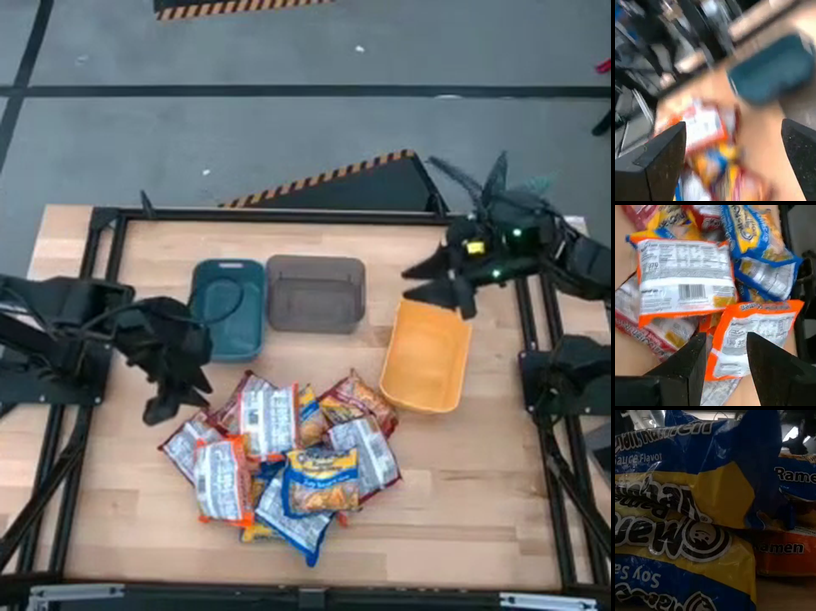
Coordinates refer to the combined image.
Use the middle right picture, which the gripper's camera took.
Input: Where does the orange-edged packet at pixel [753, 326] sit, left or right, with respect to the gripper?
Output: Right.
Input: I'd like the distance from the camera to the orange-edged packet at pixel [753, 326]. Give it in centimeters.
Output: ~22.9 cm.
